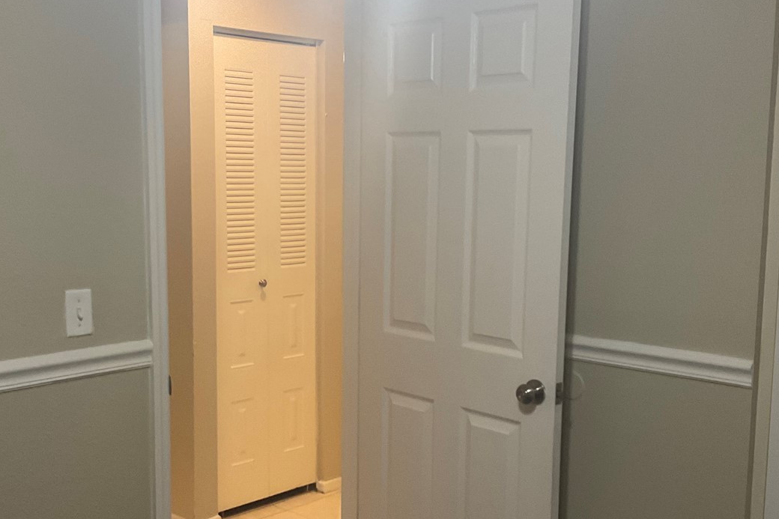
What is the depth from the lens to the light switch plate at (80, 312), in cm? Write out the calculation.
Opposite edges: (78, 289), (80, 336)
Physical size parallel to the image plane: about 11.6 cm
Apparent size = sqrt((80 - 78)^2 + (336 - 289)^2) = 47 px
Focal length: about 1000 px
Depth = focal length * physical size / apparent size = 1000 * 11.6 / 47 = 246.8 cm
